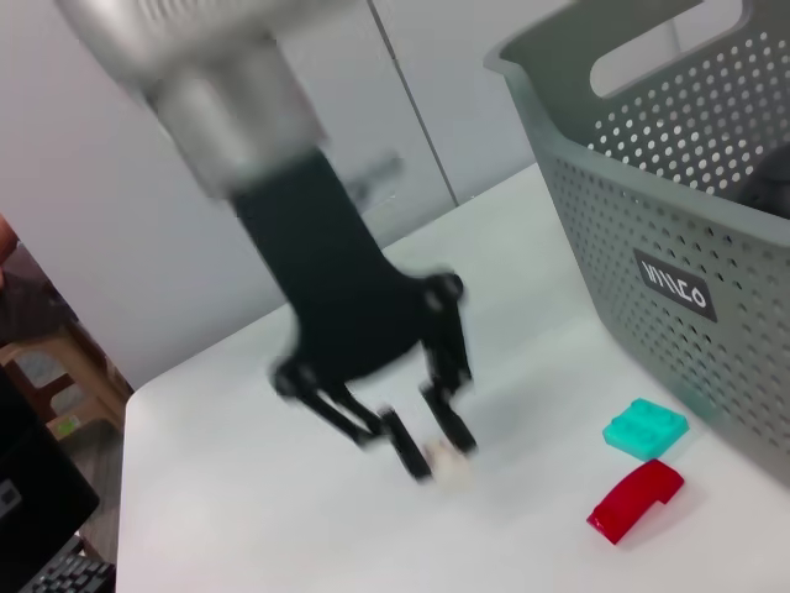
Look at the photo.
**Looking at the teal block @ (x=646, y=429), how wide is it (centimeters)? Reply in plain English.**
The estimated width of the teal block @ (x=646, y=429) is 3.2 cm.

